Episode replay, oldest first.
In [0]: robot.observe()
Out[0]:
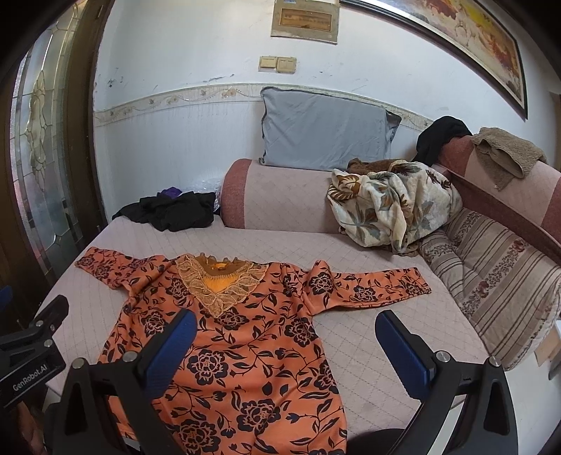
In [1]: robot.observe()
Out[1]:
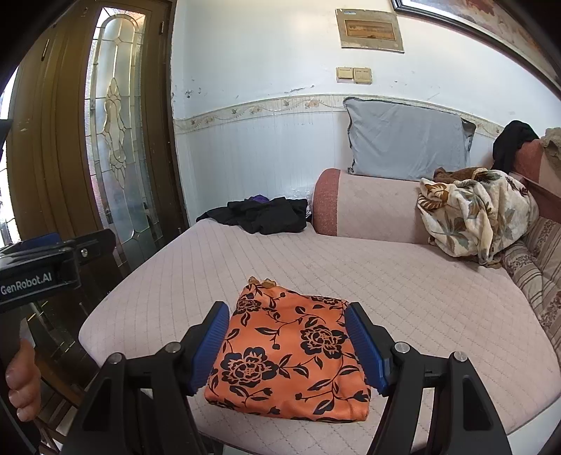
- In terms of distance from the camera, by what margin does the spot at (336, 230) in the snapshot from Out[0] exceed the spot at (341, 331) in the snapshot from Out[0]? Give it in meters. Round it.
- 0.37 m
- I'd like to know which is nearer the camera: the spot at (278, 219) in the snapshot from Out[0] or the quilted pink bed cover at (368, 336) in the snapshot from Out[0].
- the quilted pink bed cover at (368, 336) in the snapshot from Out[0]
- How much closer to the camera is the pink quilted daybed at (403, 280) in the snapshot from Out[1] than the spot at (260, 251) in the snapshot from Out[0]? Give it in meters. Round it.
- 0.16 m
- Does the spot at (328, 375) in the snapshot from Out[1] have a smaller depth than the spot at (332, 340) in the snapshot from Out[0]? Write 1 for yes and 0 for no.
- 1
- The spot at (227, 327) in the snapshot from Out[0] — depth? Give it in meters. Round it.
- 0.38 m
